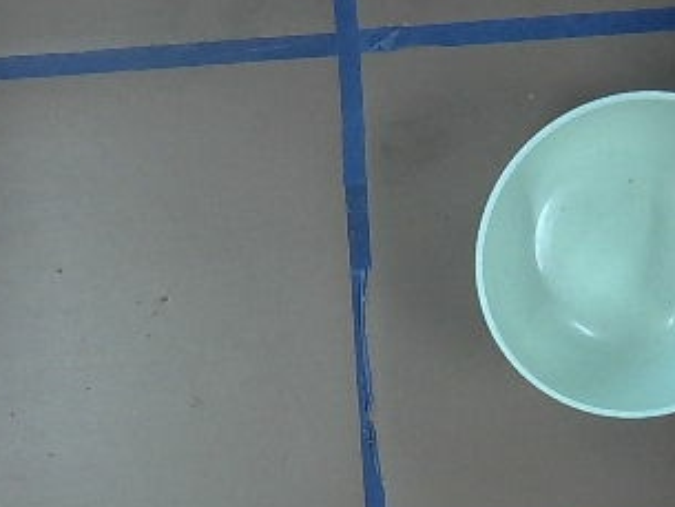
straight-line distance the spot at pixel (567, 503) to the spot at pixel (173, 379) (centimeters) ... 20
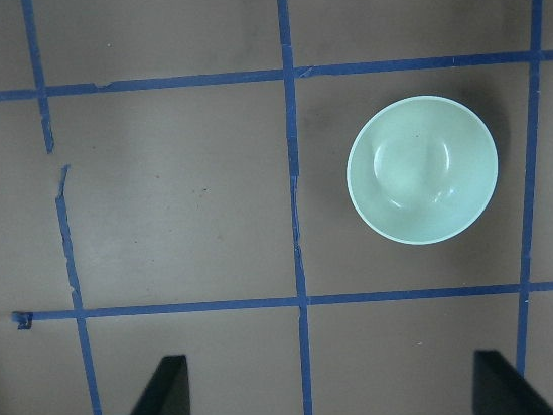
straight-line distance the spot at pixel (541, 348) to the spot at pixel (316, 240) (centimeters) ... 28
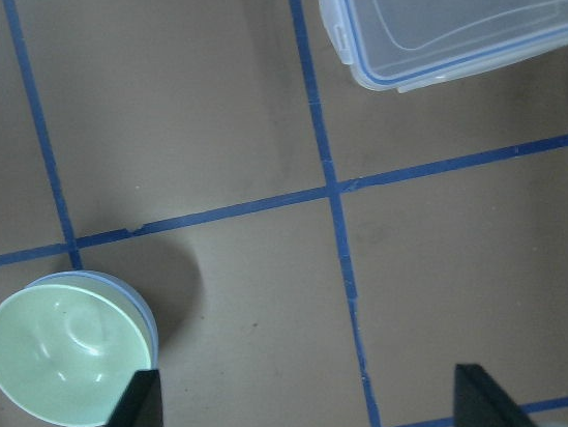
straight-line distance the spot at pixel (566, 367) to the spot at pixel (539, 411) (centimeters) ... 5
